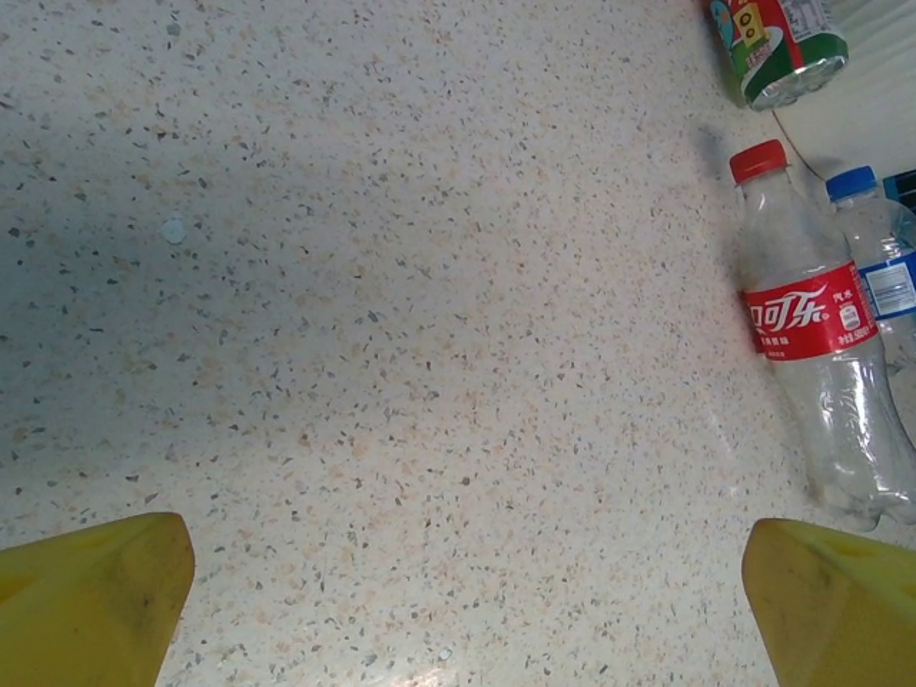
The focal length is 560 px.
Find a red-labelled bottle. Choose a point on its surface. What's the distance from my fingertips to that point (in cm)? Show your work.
Where the fingertips would meet: at (465, 547), depth ≈ 9.3 cm
Red-labelled bottle: at (813, 337), depth ≈ 31.9 cm
Forward = object depth − fingertip depth = 31.9 − 9.3 = 22.6 cm
Right of the fingertips ≈ 20.4 cm
Down from the fingertips ≈ -3.7 cm
Total distance = √(forward² + right² + down²) = √(22.6² + 20.4² + (-3.7)²) = 30.7 cm
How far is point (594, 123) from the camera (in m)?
0.306
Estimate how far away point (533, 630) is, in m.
0.225
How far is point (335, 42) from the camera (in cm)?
22.1
